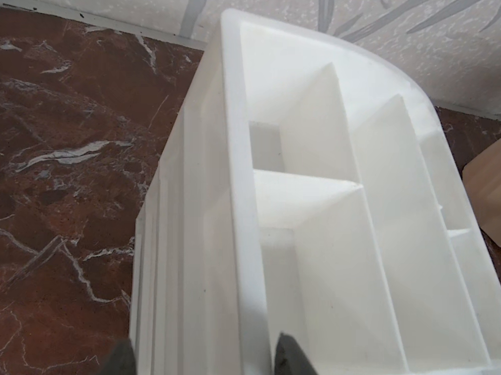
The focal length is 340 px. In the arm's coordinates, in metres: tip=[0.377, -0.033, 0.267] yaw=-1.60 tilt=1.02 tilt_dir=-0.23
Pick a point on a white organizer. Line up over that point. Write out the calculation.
White organizer: at (339, 187)
Going straight down, the gripper lands at: (153, 361)
Error right in the image ≈ 0.062 m
Error up in the image ≈ 0.059 m
Image right, in the arm's axes = (cos(yaw), sin(yaw)) = (cos(-1.60), sin(-1.60)) = (-0.029, -1.000)
Image up, in the arm's axes = (-sin(yaw), cos(yaw)) = (1.000, -0.029)
Move = error right * image right + error up * image up = 0.062 * (-0.029, -1.000) + 0.059 * (1.000, -0.029) = (0.057, -0.064) m
Target = tip + move = (0.377, -0.033) + (0.057, -0.064) = (0.434, -0.097) m
Length of the move = sqrt(0.057^2 + (-0.064)^2) = 0.086 m
Lined up before the move (within 0.02 m)? 0.086 >= 0.02, so no
